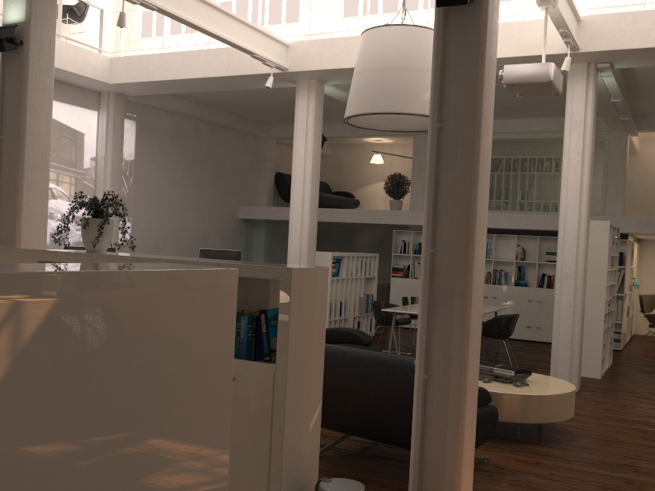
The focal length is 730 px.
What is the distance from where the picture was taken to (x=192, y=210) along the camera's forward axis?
18.5m

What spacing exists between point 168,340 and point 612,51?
8.95 metres

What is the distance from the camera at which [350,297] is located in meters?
15.0

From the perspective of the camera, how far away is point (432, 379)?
553cm

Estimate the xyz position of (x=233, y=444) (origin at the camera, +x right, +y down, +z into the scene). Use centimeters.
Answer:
(-63, 134, 489)

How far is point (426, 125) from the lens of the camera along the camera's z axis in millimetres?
9338

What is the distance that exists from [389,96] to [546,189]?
399 inches

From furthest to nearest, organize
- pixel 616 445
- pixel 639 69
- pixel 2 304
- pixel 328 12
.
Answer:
pixel 328 12, pixel 639 69, pixel 616 445, pixel 2 304

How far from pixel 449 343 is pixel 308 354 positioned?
3.79ft

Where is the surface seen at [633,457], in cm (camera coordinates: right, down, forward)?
(321, 223, 767)

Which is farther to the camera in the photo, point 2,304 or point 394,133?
point 394,133

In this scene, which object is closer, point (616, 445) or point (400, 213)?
point (616, 445)

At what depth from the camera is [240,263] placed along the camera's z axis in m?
4.96

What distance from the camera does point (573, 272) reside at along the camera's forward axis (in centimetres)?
1111

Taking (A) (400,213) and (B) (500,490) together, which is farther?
(A) (400,213)

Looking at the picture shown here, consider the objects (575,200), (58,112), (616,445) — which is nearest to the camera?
(616,445)

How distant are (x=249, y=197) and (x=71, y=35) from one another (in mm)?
7392

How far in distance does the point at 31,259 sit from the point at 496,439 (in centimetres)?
524

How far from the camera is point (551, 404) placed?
7.95 metres

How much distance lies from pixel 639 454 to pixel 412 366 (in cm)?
330

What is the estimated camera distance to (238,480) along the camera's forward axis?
4.87 meters

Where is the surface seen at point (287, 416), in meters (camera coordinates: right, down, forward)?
(-0.26, 1.12, 4.77)

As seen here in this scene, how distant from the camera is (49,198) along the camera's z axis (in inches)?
566
